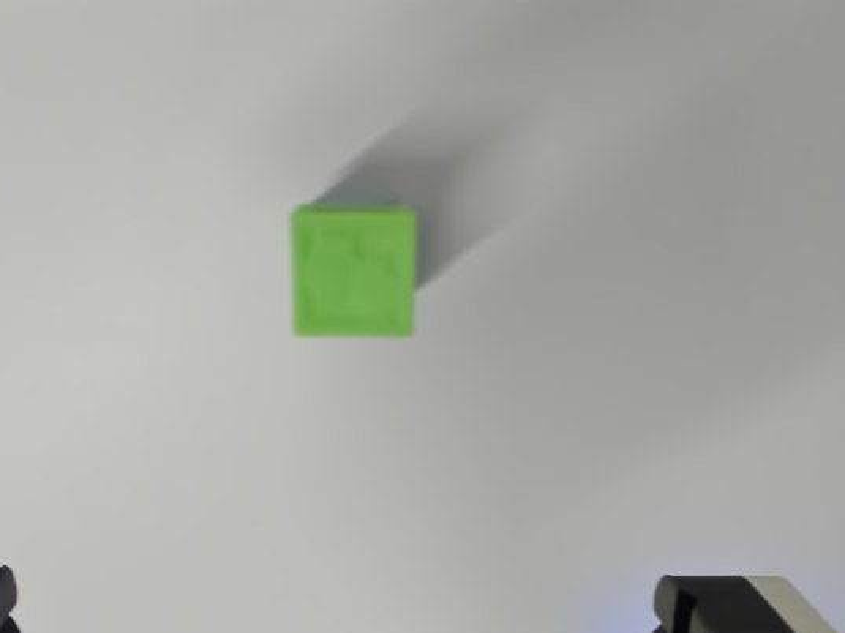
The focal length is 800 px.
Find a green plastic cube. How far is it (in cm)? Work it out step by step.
Pixel: (356, 251)
Edges: (354, 207), (354, 335)
Apparent size = 335 − 207 = 128 px
Physical size ≈ 5.5 cm
Depth = focal length × physical size / apparent size = 800 × 5.5 / 128 = 34.4 cm
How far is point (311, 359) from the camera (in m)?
0.468
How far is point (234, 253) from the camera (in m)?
0.450
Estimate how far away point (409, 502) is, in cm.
49.3
